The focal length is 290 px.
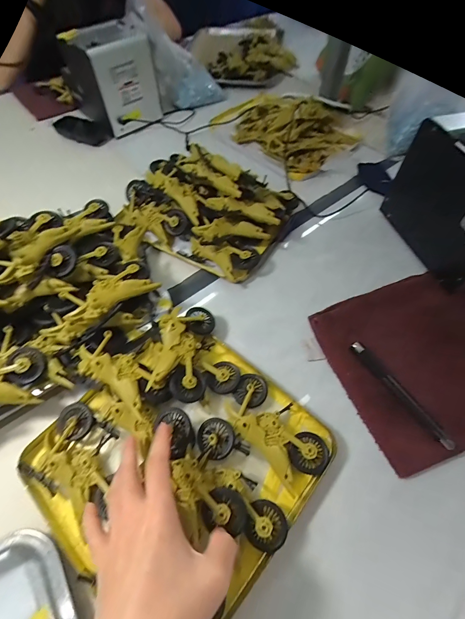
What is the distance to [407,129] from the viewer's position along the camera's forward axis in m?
0.610

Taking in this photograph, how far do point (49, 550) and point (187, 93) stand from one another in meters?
0.801

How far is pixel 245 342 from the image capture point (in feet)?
1.231

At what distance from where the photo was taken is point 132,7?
0.554 metres

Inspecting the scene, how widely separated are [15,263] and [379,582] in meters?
0.461

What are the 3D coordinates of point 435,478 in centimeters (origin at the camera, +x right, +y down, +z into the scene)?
(19.9, 16.7, 29.1)

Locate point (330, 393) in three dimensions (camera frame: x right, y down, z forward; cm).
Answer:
(11.2, 9.7, 34.0)

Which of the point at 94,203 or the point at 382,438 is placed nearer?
the point at 382,438

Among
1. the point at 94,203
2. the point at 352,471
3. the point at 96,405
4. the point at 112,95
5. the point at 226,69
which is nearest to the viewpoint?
the point at 352,471

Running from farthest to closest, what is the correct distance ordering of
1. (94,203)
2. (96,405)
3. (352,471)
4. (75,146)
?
(75,146), (94,203), (96,405), (352,471)

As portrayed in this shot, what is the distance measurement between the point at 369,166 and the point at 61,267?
54.9cm

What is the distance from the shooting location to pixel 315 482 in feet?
0.934

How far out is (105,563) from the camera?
191mm

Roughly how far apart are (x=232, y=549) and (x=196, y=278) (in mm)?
319

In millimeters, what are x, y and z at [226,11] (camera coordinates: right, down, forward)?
(-17, -813, 826)

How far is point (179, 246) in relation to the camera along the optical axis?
18.01 inches

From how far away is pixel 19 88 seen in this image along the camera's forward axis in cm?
69.9

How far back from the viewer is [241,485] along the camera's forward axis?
26.6 cm

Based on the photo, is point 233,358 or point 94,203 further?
point 94,203

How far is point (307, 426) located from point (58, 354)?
28.1 cm

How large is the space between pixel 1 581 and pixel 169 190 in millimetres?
461

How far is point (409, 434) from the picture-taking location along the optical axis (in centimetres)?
30.8

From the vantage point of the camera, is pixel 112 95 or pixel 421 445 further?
pixel 112 95
